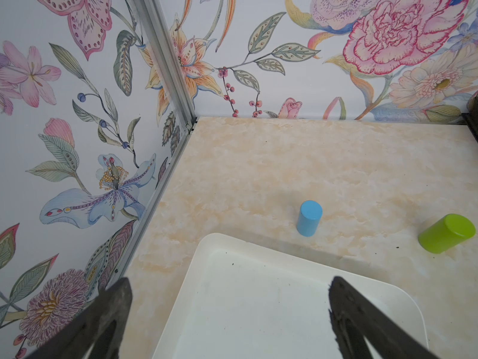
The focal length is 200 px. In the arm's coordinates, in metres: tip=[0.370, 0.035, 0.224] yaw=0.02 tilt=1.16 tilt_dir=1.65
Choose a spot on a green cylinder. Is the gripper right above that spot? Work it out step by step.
Green cylinder: at (452, 229)
Spot straight below the gripper: (254, 328)
Offset right in the image ≈ 0.248 m
Offset up in the image ≈ 0.084 m
Image right, in the arm's axes = (cos(yaw), sin(yaw)) = (cos(0.02), sin(0.02)) = (1.000, 0.020)
Image up, in the arm's axes = (-sin(yaw), cos(yaw)) = (-0.020, 1.000)
Move = offset right × image right + offset up × image up = 0.248 × (1.000, 0.020) + 0.084 × (-0.020, 1.000) = (0.246, 0.089) m
Goal = tip + move = (0.370, 0.035) + (0.246, 0.089) = (0.616, 0.124) m
Length of the move = √(0.246² + 0.089²) = 0.262 m
Lined up (within 0.02 m)? 0.262 ≥ 0.02, so no
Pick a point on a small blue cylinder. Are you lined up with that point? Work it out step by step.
Small blue cylinder: at (311, 210)
Spot straight below the gripper: (254, 328)
Offset right in the image ≈ 0.091 m
Offset up in the image ≈ 0.123 m
Image right, in the arm's axes = (cos(yaw), sin(yaw)) = (cos(0.02), sin(0.02)) = (1.000, 0.020)
Image up, in the arm's axes = (-sin(yaw), cos(yaw)) = (-0.020, 1.000)
Move = offset right × image right + offset up × image up = 0.091 × (1.000, 0.020) + 0.123 × (-0.020, 1.000) = (0.089, 0.125) m
Goal = tip + move = (0.370, 0.035) + (0.089, 0.125) = (0.459, 0.160) m
Length of the move = √(0.089² + 0.125²) = 0.153 m
Lined up (within 0.02 m)? 0.153 ≥ 0.02, so no
